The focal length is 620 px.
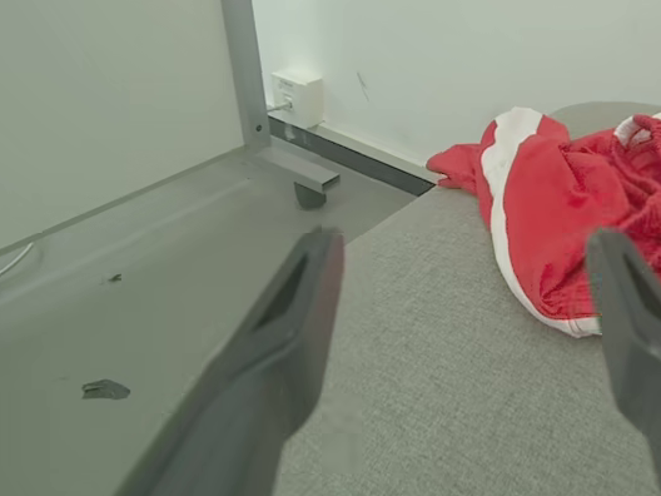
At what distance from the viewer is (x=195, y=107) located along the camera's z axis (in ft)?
3.118

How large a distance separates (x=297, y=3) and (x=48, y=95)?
16.61 inches

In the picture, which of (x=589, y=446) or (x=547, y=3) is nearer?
(x=589, y=446)

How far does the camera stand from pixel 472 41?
809 mm

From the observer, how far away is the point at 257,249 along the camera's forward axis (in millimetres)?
977

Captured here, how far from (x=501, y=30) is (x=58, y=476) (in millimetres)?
721

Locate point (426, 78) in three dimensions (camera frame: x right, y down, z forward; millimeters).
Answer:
(143, -258, 898)

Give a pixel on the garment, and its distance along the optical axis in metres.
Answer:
(629, 204), 0.302 metres

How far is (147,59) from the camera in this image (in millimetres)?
872

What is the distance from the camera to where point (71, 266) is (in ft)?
3.258

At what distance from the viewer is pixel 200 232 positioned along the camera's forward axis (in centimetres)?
103.1

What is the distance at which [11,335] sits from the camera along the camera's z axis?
880 millimetres

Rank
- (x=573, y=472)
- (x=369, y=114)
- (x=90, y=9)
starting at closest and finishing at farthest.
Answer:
(x=573, y=472) < (x=90, y=9) < (x=369, y=114)

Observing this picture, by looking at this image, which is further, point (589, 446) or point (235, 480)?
point (589, 446)

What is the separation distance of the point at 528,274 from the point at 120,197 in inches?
30.43

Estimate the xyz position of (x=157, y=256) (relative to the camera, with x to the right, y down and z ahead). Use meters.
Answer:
(-0.260, 0.009, 0.991)

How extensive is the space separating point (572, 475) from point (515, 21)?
0.655 meters

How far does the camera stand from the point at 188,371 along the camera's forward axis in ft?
2.550
